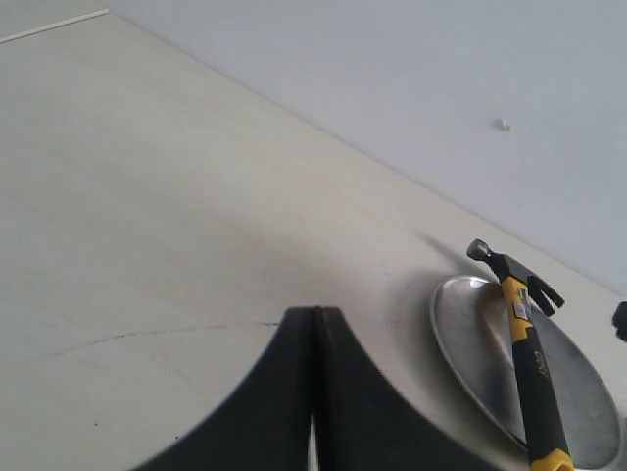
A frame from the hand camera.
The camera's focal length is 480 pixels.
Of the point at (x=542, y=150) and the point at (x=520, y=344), the point at (x=542, y=150) is higher.
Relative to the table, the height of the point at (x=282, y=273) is 0.0 centimeters.
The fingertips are 17.6 centimeters off the table.
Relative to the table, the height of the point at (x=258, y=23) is 8.4 centimeters.
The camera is 26.2 centimeters above the table.
